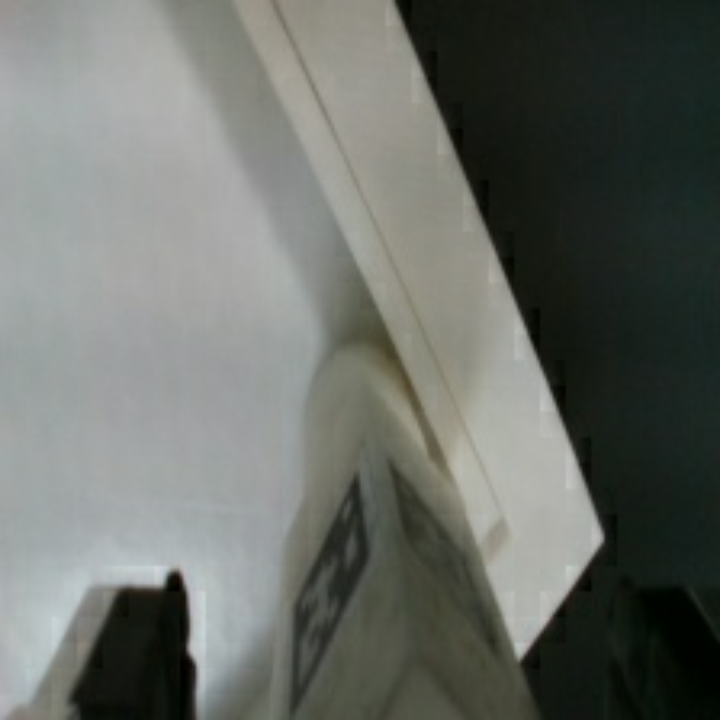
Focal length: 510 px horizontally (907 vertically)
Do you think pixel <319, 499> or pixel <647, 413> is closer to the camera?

Pixel <319, 499>.

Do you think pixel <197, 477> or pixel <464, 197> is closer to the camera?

Pixel <464, 197>.

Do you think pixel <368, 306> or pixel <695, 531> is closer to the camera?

Pixel <368, 306>.

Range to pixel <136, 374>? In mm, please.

About 143 millimeters.

